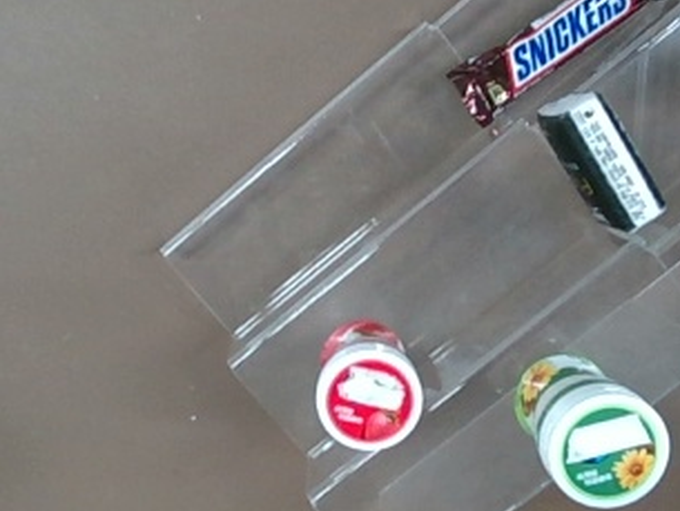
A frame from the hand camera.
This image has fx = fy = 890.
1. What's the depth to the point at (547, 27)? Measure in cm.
Roughly 48.7 centimetres
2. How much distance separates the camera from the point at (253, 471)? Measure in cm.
Roughly 60.8 centimetres
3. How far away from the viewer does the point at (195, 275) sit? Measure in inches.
Roughly 23.1 inches
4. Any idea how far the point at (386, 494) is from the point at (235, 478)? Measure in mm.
Roughly 111 millimetres
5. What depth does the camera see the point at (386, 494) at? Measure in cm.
Roughly 56.7 centimetres
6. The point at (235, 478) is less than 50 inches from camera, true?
Yep
